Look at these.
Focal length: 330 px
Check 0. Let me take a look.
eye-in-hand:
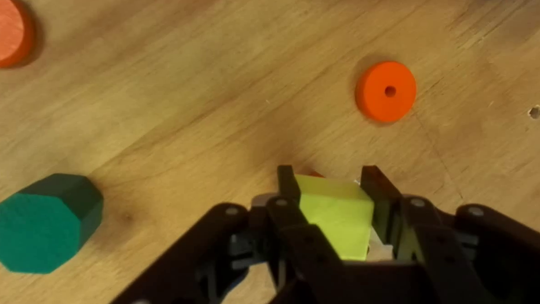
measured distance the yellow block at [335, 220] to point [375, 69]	0.099 m.
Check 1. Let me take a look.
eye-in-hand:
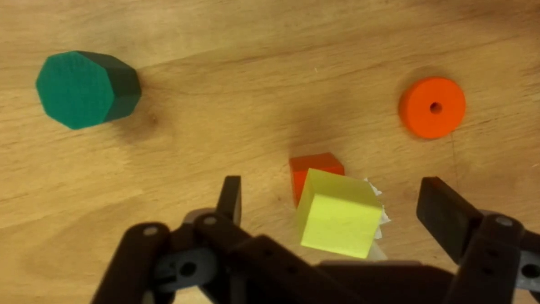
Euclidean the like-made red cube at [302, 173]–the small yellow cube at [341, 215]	0.037 m.
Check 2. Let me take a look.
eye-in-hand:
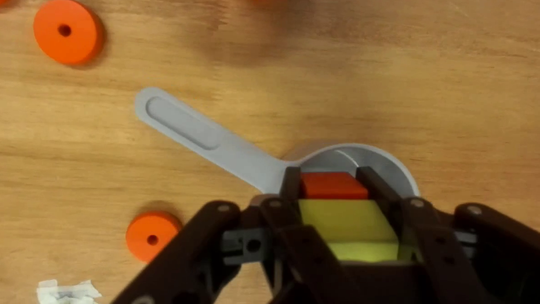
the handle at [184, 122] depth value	0.167 m.
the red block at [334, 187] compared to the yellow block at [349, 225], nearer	The yellow block.
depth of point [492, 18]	0.230 m.
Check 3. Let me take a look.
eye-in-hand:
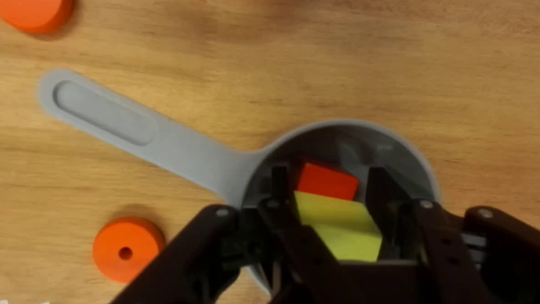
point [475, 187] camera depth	0.204 m.
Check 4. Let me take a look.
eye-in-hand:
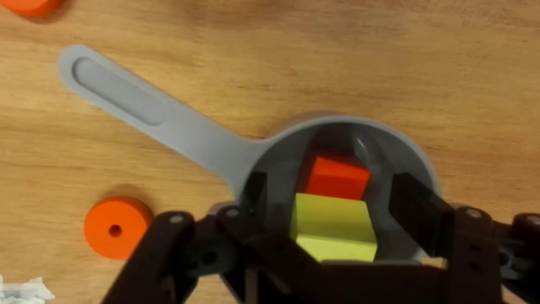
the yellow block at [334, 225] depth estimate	0.152 m.
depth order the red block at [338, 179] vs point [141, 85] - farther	The red block at [338, 179].
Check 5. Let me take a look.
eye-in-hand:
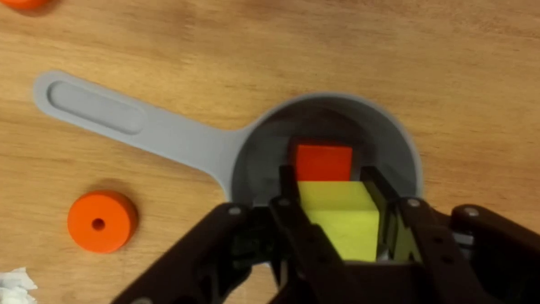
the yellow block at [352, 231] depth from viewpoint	0.139 m.
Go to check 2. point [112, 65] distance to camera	0.210 m.
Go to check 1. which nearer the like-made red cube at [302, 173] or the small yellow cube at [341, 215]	The small yellow cube.
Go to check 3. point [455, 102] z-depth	0.195 m.
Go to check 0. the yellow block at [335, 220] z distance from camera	0.148 m.
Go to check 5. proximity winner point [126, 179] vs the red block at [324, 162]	The red block at [324, 162].
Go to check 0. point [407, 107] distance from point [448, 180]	0.067 m.
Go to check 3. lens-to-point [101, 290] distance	0.194 m.
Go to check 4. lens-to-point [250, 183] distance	0.144 m.
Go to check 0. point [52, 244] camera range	0.147 m.
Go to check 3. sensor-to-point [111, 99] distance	0.178 m.
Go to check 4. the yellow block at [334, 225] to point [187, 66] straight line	0.117 m.
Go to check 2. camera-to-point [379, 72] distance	0.229 m.
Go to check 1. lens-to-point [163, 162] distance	0.212 m.
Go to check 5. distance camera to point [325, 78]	0.195 m.
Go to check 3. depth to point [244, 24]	0.179 m.
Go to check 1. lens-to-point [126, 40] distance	0.195 m.
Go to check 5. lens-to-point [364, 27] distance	0.192 m.
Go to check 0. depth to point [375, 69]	0.198 m.
